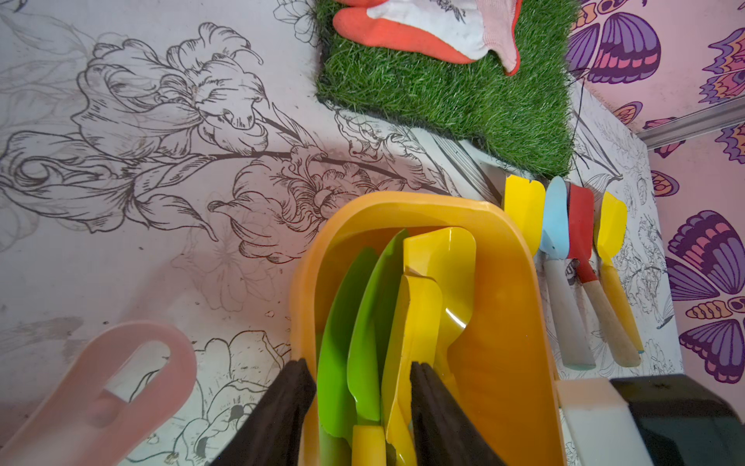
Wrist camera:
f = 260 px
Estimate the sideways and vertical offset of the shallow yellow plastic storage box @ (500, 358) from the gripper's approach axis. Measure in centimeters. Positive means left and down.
(-9.3, 6.4)
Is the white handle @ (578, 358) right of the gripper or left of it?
right
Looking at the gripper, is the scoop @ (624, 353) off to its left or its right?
right
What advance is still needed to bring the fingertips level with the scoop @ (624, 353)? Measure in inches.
5.3
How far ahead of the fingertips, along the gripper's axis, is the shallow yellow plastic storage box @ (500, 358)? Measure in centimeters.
5.8
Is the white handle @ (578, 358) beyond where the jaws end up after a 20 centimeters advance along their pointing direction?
No
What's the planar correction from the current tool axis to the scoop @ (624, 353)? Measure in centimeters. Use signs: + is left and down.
(-28.6, 15.3)
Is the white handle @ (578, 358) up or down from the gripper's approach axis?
down
